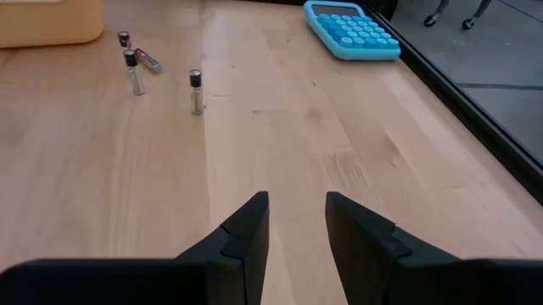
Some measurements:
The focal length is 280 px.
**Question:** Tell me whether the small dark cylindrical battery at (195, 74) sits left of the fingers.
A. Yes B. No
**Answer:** A. Yes

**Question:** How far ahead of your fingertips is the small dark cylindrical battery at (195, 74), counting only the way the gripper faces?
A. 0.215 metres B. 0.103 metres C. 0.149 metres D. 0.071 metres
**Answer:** C. 0.149 metres

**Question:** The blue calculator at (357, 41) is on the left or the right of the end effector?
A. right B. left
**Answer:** A. right

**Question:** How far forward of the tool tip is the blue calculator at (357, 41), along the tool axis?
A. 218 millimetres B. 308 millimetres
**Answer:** B. 308 millimetres

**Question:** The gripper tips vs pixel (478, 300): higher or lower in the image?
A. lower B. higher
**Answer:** B. higher

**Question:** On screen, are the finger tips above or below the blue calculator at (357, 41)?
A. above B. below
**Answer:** B. below

